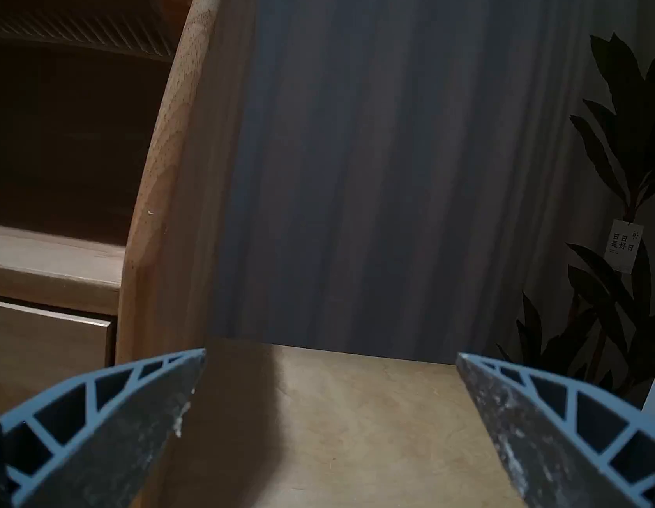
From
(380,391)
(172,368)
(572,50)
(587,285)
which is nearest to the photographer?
(172,368)

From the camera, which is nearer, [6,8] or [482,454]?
[6,8]

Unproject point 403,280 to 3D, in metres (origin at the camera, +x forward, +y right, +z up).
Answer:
(1.108, 0.221, -0.078)

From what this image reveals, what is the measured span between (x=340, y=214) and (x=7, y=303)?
0.932m

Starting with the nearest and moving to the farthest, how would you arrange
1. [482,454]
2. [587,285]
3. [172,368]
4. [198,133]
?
1. [172,368]
2. [198,133]
3. [482,454]
4. [587,285]

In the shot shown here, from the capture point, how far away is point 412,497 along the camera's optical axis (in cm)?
29.2

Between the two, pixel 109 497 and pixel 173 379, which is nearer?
pixel 109 497

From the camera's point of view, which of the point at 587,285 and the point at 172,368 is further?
the point at 587,285

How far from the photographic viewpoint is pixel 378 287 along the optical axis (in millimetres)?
1102

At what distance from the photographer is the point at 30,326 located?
143 millimetres

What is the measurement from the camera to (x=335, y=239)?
1059 mm

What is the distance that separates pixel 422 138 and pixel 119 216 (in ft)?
3.003

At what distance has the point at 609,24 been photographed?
1058 mm

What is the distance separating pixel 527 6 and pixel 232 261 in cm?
114.6

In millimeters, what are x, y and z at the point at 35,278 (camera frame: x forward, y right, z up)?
(143, -119, -10)

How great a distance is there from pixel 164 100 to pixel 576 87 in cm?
132.3

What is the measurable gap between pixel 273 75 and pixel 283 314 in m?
0.652

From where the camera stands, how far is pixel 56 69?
0.421 metres

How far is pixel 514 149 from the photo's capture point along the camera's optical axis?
42.40 inches

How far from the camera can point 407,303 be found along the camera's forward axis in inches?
44.22

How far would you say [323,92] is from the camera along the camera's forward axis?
3.251ft

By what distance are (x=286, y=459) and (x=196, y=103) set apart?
0.924 feet

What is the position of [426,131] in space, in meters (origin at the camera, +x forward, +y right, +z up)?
(1.039, 0.278, 0.344)
